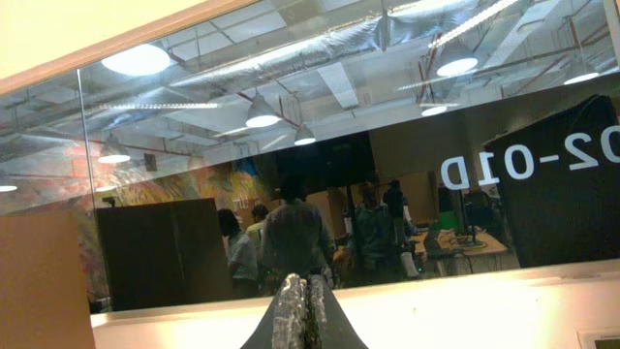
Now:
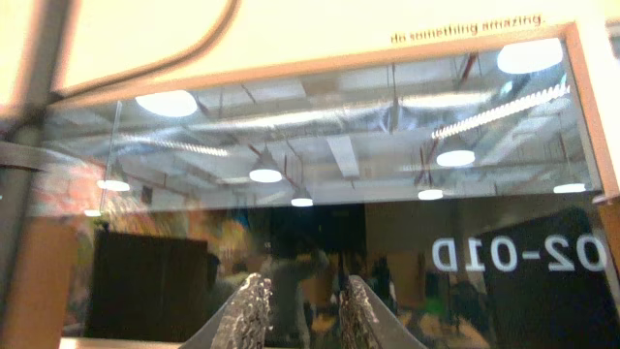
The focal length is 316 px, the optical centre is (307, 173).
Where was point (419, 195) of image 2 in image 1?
[423, 112]
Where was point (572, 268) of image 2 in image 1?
[595, 163]
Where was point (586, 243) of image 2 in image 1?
[611, 134]
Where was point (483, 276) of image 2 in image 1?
[498, 188]
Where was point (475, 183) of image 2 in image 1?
[479, 89]
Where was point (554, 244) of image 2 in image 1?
[575, 141]
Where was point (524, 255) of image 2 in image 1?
[541, 159]
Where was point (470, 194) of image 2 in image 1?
[476, 102]
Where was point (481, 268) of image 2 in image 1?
[495, 180]
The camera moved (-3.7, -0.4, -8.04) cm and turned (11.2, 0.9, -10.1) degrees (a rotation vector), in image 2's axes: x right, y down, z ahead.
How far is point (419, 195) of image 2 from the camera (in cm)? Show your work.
In image 1: (423, 112)
Lens distortion: small
With the camera's turn undone = (423, 112) rotated by (-11.2, -0.9, 10.1) degrees = (419, 195)
Parallax in x = 419 − 419 = 0 px, too small to triangulate
Depth ≈ 96.5 cm
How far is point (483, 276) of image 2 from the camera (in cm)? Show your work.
In image 1: (498, 188)
Lens distortion: small
With the camera's turn undone = (498, 188) rotated by (-11.2, -0.9, 10.1) degrees = (487, 285)
Parallax in y = 285 − 276 = 9 px, too small to triangulate
Depth ≈ 84.6 cm
